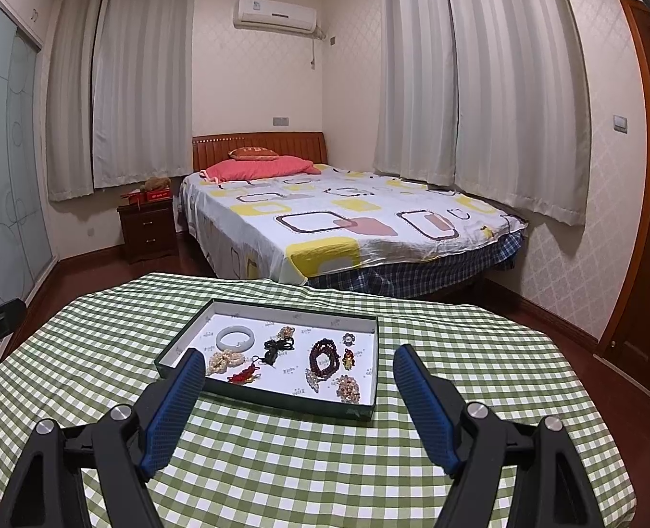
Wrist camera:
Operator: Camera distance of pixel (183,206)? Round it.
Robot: 223 cm.
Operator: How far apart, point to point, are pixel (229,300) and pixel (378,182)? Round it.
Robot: 166 cm.
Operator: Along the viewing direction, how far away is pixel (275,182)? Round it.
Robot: 194 cm.
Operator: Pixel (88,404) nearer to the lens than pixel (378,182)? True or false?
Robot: True.
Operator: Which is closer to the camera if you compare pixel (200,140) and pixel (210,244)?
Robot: Pixel (210,244).
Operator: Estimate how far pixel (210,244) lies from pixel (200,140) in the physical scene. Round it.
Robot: 138 cm.
